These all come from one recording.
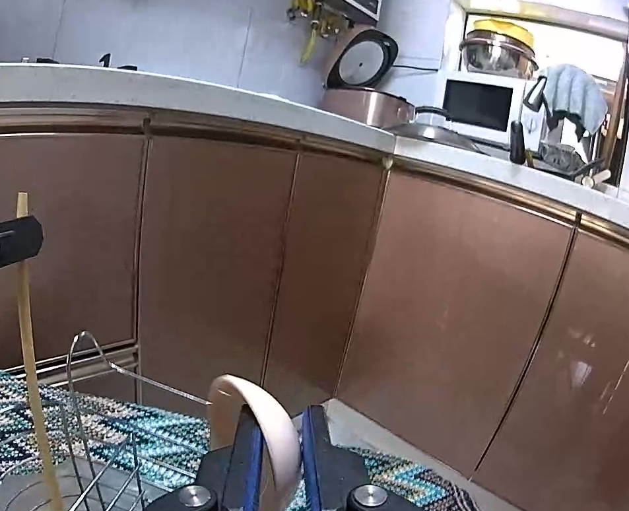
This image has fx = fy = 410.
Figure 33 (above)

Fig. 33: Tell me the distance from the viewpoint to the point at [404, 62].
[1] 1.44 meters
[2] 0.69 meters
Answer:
[1] 1.44 meters
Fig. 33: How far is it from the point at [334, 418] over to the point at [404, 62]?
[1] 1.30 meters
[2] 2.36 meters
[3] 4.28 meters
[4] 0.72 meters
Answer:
[1] 1.30 meters
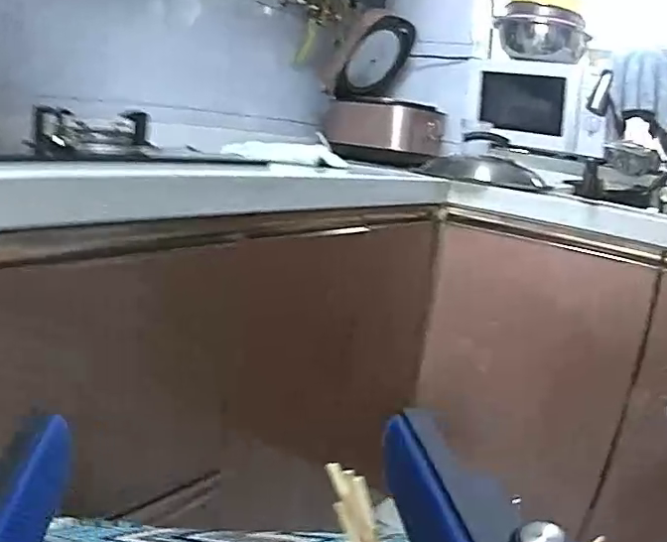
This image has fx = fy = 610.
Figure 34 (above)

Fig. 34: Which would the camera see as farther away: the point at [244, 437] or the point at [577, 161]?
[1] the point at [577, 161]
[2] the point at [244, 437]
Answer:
[1] the point at [577, 161]
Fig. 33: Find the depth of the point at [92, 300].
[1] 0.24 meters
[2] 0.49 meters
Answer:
[2] 0.49 meters
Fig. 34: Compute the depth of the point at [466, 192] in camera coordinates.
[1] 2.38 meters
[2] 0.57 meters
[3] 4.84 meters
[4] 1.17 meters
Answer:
[4] 1.17 meters
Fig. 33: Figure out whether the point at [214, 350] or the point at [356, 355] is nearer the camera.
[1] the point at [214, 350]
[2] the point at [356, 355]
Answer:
[1] the point at [214, 350]
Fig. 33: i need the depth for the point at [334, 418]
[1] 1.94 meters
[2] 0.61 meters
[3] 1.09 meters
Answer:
[3] 1.09 meters
